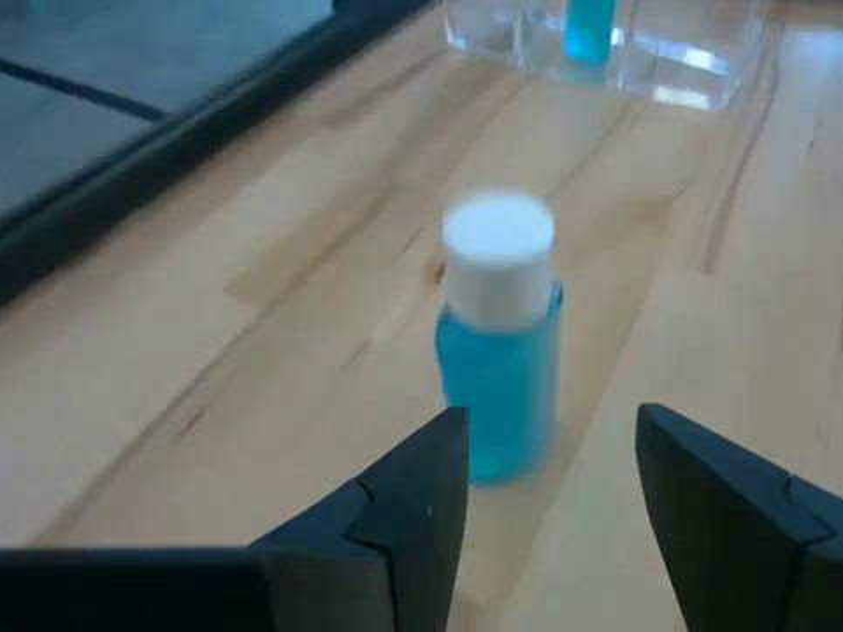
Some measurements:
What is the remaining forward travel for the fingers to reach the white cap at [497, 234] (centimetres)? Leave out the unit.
1.5
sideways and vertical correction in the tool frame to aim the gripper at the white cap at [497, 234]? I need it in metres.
left by 0.012 and up by 0.033
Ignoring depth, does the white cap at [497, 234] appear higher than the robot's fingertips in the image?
yes
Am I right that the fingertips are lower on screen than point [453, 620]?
no
